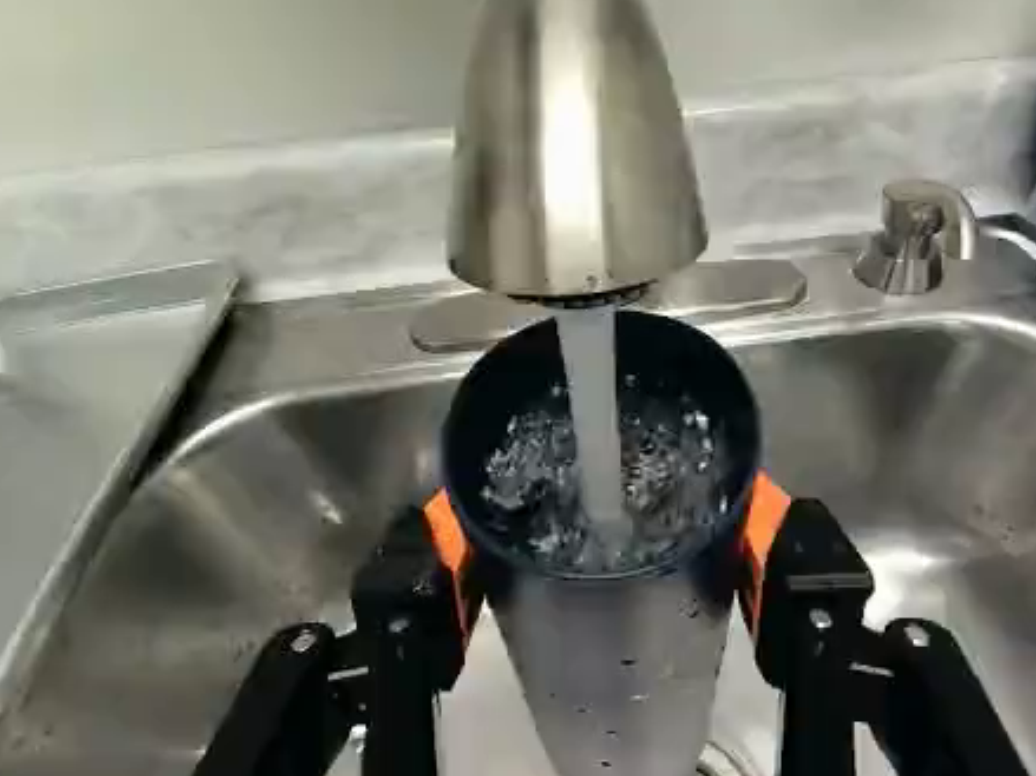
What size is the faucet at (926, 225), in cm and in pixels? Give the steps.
Real size ≈ 7.1 cm
Edge pixels: (899, 293), (943, 186)
Apparent size = √((943 − 899)² + (293 − 186)²) = 116 px
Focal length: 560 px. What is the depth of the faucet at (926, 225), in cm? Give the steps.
Depth = focal length × real size ÷ apparent size = 560 × 7.1 ÷ 116 = 34.3 cm
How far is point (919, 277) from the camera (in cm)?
35.9
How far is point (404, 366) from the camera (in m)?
0.35
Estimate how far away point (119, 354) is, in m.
0.38
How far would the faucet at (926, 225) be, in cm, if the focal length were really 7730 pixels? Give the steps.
Depth = focal length × real size ÷ apparent size = 7730 × 7.1 ÷ 116 = 473.1 cm
